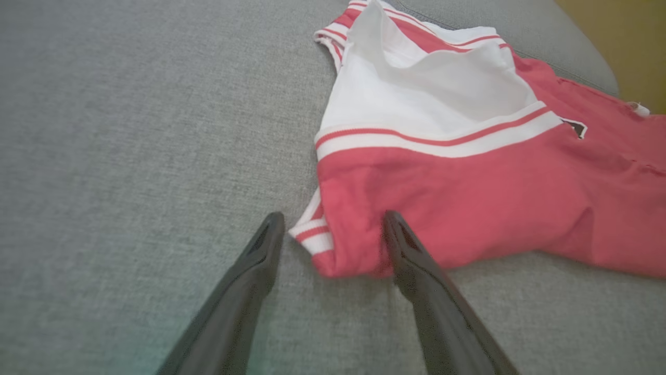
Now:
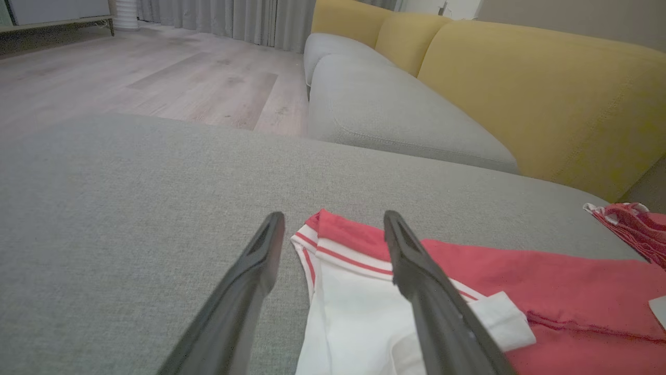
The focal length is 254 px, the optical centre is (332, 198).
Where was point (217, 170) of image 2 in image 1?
[193, 36]
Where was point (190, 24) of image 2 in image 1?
out of view
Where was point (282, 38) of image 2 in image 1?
out of view
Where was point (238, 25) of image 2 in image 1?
out of view
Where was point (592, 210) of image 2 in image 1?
out of view
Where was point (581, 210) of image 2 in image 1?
out of view
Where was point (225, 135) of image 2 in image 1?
out of view
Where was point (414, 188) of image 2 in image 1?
hidden
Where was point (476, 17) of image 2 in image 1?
out of view
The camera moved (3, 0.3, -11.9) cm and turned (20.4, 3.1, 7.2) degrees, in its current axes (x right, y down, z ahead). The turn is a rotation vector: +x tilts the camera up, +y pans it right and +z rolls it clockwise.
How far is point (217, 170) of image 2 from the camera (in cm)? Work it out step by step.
Same point in image 1: (193, 36)
Lens distortion: small
Corrected for the turn = (193, 36) rotated by (-20.4, -3.1, -7.2) degrees = (182, 157)
Shift in x = 182 - 217 = -35 px
Pixels from centre = 182 - 332 = -150 px
Depth = (focal length * move right - pixels from centre * move ahead) / shift = (254 * 3 - (-150) * (-11.9)) / (-35) = (762 - 1785) / (-35) = -1023 / (-35) = 29.2 cm
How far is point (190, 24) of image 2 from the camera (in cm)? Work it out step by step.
Same point in image 1: out of view, so can't triangulate
Estimated depth: about 295.6 cm
